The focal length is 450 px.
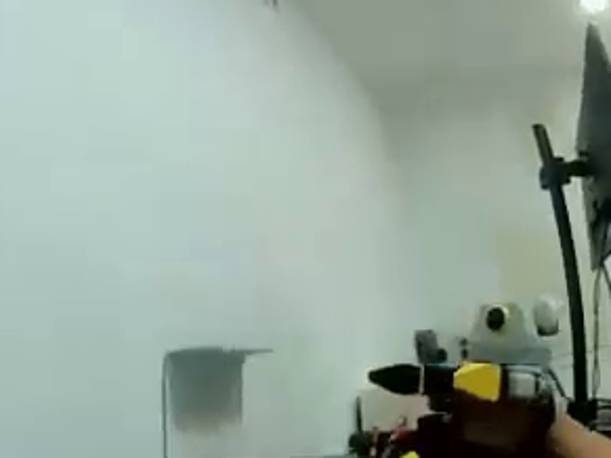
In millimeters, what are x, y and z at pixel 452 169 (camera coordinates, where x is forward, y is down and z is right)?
(2511, -374, 856)

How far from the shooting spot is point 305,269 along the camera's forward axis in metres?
1.234

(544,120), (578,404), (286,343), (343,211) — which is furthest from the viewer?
(544,120)

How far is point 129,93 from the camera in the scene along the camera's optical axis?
77.5 cm

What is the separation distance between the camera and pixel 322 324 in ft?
4.114

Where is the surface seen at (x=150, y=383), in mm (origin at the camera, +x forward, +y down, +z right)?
(645, 240, -244)

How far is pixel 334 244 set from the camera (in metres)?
1.472

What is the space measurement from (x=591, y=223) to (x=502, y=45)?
159.0 centimetres

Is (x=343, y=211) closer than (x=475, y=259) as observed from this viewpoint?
Yes

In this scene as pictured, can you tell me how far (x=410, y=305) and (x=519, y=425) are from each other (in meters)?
1.896

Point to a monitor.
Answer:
[607, 173]

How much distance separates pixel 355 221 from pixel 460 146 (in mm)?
1191

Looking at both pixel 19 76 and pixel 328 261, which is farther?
pixel 328 261

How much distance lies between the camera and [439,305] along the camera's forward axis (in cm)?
238.4

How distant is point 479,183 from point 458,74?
63.9cm

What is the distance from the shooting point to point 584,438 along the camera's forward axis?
1.173 ft

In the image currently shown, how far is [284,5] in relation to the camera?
5.561 feet

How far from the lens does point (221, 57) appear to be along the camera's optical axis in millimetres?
1122
